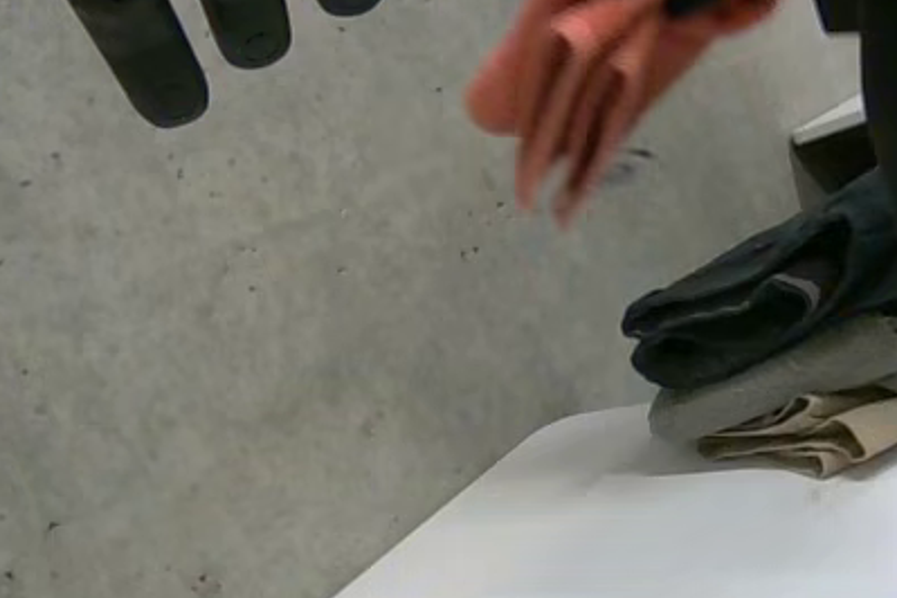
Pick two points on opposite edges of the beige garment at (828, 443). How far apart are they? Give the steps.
Physical size ≈ 5.3 cm
Edges: (808, 396), (840, 470)
Size in pixels = √((840 − 808)² + (470 − 396)²) = 81 px
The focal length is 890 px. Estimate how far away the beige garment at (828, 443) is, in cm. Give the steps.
Distance = focal length × physical size / size in pixels = 890 × 5.3 / 81 = 58.2 cm
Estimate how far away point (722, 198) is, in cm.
145.3
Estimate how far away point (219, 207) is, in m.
0.732
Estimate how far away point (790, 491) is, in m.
0.588
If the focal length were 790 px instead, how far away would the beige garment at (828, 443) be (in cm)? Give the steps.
Distance = focal length × physical size / size in pixels = 790 × 5.3 / 81 = 51.7 cm
